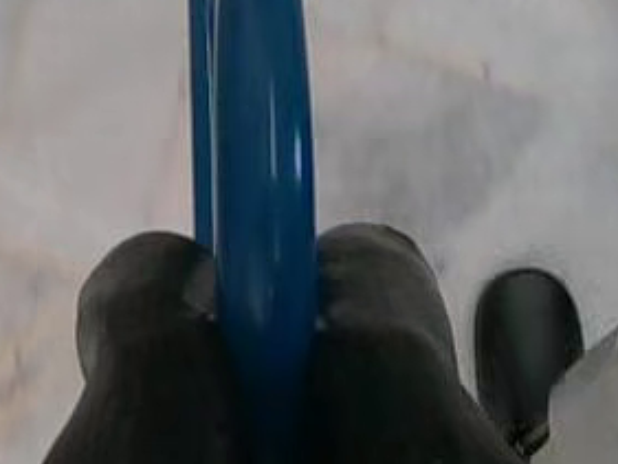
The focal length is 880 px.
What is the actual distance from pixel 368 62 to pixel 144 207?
0.644 feet

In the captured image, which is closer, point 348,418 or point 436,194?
point 348,418

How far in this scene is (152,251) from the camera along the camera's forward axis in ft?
0.30

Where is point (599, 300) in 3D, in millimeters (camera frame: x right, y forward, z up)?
(196, 633, -48)

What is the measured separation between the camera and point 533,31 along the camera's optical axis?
65.3cm

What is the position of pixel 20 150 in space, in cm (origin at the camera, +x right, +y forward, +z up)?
(-22.5, 66.4, 6.3)

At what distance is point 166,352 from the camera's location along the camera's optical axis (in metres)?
0.07

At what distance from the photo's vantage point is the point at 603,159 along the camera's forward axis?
0.64m

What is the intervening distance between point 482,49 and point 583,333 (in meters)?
0.21

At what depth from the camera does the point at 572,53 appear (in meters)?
0.65

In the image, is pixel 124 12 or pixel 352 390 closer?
pixel 352 390

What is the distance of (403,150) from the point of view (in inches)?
25.33

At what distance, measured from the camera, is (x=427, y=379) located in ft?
0.23

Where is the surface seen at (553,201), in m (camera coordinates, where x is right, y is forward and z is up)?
(0.166, 0.639, 0.020)

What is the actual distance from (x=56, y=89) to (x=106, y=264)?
61.0 centimetres

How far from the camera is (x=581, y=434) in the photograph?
1.187 feet

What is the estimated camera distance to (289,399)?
0.07m

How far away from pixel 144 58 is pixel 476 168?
10.21 inches

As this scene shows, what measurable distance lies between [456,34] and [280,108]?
0.60 meters

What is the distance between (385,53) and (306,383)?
0.60 metres
